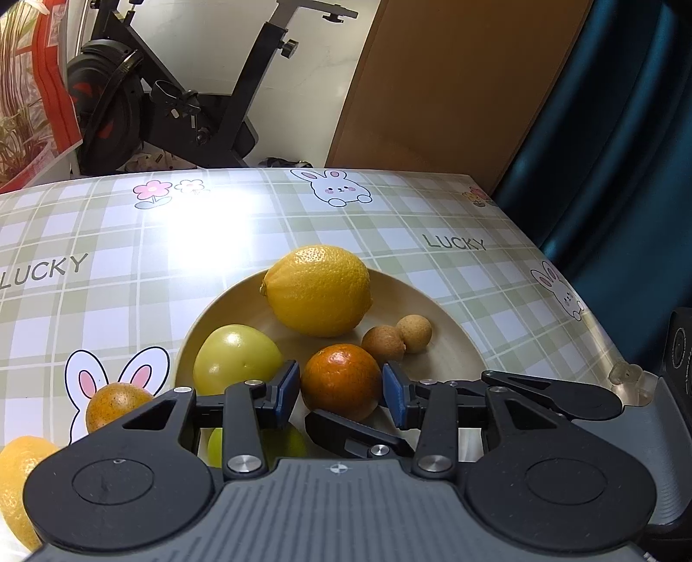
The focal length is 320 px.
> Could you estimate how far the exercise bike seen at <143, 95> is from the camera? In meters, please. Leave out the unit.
0.707
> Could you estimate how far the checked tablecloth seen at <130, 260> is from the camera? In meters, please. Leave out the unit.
0.207
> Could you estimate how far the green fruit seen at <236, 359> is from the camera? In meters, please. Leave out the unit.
0.138
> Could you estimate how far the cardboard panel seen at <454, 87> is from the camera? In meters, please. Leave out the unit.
0.410
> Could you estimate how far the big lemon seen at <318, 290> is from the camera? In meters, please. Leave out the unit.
0.173
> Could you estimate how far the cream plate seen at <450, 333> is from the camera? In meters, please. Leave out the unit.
0.218
